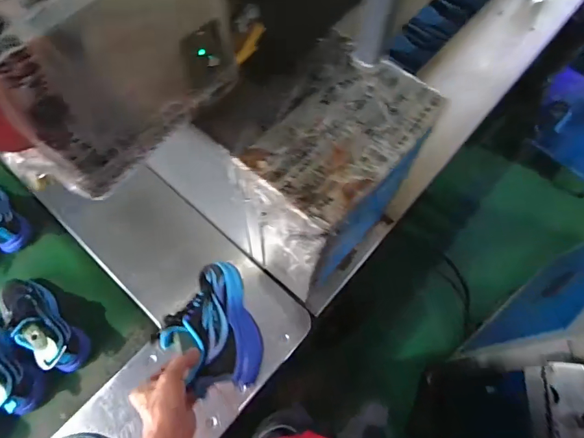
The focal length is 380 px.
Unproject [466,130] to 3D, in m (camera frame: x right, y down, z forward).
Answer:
(0.612, -0.312, 1.330)

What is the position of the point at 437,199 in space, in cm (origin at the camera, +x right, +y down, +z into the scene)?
(57.5, -7.7, 150.6)

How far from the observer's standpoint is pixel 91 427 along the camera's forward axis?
2.436 feet

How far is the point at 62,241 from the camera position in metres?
0.915

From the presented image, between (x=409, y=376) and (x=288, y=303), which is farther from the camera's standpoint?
(x=409, y=376)

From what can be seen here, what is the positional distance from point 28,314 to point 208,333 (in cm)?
45.5

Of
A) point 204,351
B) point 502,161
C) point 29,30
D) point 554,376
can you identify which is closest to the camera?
point 29,30

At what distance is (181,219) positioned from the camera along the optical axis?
100.2cm

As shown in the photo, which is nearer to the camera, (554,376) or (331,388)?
(554,376)

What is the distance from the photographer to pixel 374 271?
62.78 inches

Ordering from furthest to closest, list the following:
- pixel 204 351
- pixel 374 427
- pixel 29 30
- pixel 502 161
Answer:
pixel 374 427 > pixel 502 161 > pixel 204 351 > pixel 29 30

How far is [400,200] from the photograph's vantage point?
947 mm

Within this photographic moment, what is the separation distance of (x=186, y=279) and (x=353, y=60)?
27.02 inches

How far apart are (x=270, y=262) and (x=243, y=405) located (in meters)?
0.286

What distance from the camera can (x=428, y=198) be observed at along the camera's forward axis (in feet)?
5.026

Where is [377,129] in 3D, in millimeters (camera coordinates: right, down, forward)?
(126, -132, 555)

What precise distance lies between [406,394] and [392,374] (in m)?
0.092

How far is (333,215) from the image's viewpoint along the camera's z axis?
1.599ft

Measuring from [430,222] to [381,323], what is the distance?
0.461 meters

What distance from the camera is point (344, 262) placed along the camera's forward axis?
894 millimetres

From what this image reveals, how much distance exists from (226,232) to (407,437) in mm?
1141

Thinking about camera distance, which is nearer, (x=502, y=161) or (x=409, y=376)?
(x=502, y=161)

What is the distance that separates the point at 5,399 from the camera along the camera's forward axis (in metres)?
0.693
